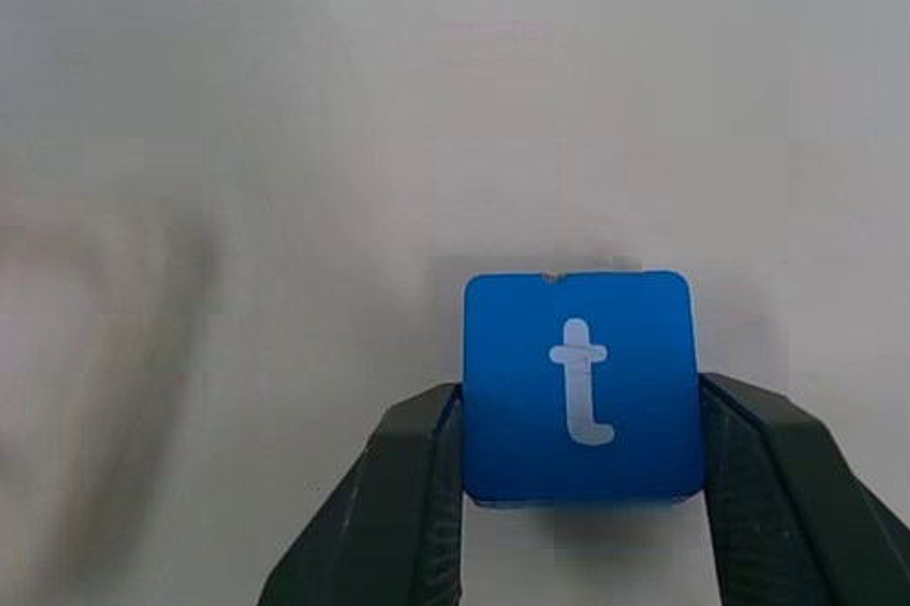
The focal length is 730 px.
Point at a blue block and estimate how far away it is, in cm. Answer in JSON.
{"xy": [580, 382], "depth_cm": 9.8}
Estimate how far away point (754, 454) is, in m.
0.075
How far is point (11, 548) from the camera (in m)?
0.113
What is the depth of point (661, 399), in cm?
9.7
